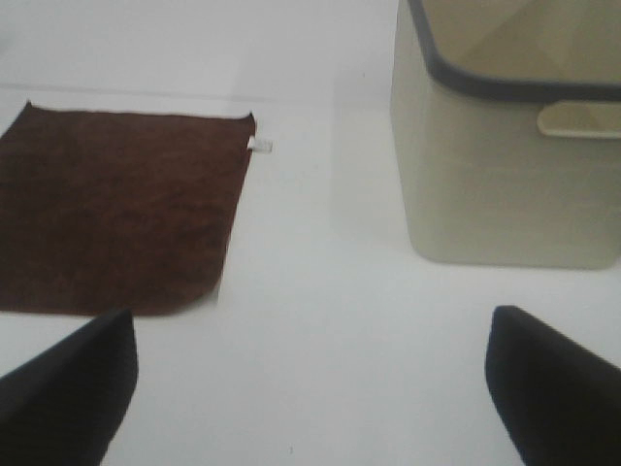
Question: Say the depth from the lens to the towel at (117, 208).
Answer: 0.552 metres

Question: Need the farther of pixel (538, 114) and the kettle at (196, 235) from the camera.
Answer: kettle not visible

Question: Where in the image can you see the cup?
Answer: not found

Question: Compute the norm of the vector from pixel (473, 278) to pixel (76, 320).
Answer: 0.386 metres

